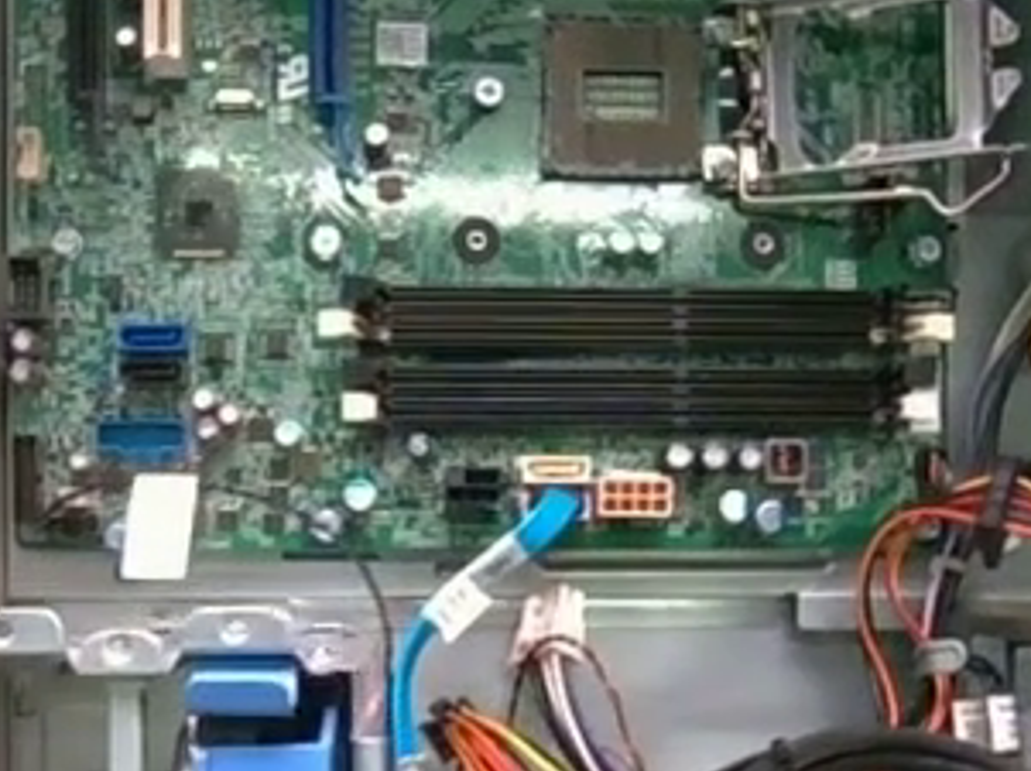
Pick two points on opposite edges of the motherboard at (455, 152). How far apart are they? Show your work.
Real size ≈ 24.1 cm
Endpoints: (11, 152), (977, 152)
Apparent size = 977 − 11 = 966 px
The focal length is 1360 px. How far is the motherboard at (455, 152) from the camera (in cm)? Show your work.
Distance from the camera = focal length × real size / apparent size = 1360 × 24.1 / 966 = 33.9 cm
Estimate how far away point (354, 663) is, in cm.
22.4
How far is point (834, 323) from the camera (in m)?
0.35
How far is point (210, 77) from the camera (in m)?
0.35
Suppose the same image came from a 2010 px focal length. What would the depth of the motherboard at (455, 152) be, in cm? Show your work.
Distance from the camera = focal length × real size / apparent size = 2010 × 24.1 / 966 = 50.1 cm
